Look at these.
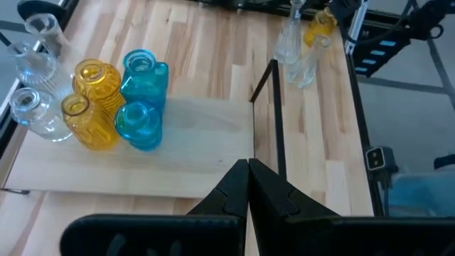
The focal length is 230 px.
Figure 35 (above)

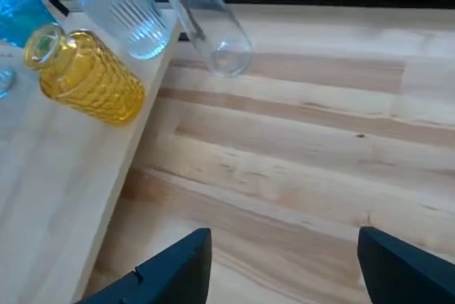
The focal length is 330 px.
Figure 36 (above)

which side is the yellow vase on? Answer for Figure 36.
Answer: Left
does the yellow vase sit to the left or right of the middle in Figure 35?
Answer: Left
